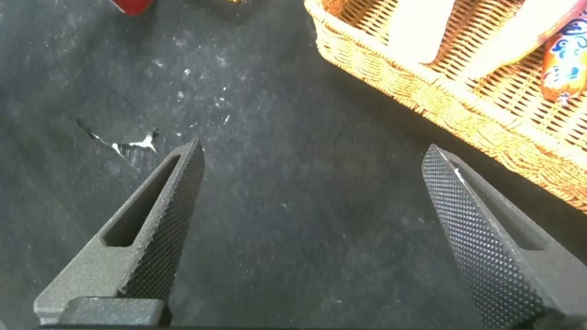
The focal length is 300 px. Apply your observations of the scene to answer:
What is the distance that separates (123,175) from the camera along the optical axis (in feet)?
1.103

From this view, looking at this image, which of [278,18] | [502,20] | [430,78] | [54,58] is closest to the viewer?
[430,78]

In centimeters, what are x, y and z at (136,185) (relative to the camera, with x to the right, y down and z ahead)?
(-17.2, 2.2, 32.9)

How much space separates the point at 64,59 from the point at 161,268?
1.478 ft

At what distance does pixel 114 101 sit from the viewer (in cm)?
36.4

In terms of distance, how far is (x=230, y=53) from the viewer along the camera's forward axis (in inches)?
13.34

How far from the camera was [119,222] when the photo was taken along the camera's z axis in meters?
0.084

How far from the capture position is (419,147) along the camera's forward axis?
0.874ft

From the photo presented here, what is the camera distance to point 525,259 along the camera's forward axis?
75 mm

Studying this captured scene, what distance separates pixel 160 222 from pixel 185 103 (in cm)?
27.9

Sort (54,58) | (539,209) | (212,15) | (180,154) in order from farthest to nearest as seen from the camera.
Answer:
1. (54,58)
2. (212,15)
3. (539,209)
4. (180,154)

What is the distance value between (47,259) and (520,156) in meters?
0.471

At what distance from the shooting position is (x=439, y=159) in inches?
4.52

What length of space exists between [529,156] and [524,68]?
89mm

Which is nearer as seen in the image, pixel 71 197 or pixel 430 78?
pixel 430 78

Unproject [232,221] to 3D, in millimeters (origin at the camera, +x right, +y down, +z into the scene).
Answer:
(-59, 55, 293)

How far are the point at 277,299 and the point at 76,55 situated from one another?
0.404 meters

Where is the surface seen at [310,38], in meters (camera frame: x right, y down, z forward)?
(0.018, -0.132, 0.319)

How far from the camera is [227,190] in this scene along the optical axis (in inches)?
11.87

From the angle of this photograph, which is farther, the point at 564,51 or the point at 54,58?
the point at 54,58

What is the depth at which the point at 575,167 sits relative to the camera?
0.187 meters

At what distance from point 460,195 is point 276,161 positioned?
21.0 centimetres

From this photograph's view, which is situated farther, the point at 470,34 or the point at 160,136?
the point at 160,136
